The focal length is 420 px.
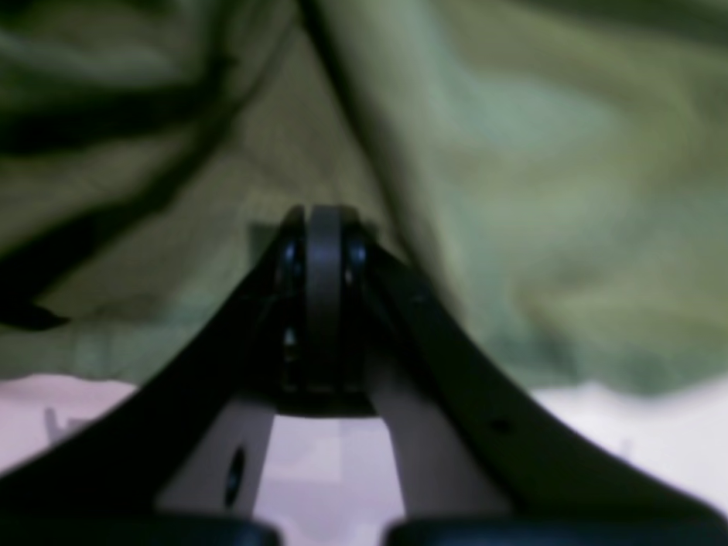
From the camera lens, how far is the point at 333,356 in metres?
0.097

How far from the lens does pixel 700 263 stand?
0.114 metres

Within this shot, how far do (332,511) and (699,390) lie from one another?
104 mm

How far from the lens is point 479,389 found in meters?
0.064

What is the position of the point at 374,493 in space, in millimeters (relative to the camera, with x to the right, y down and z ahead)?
(3, 63, 121)

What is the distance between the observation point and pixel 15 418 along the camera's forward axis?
11.3cm

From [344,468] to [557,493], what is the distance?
0.082 meters

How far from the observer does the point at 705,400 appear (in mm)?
117

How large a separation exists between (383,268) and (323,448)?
0.058m

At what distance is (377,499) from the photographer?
122 millimetres

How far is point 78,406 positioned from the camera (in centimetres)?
11.2

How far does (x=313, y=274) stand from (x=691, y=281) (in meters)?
0.097

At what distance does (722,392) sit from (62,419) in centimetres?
17.7

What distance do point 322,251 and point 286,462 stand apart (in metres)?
0.065

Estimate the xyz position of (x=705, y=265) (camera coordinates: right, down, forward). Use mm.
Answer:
(86, -2, 113)

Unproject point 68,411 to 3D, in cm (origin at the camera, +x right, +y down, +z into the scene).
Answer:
(-8.3, 3.9, 11.2)

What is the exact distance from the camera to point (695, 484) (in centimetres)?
12.2

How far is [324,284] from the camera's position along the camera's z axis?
94 mm
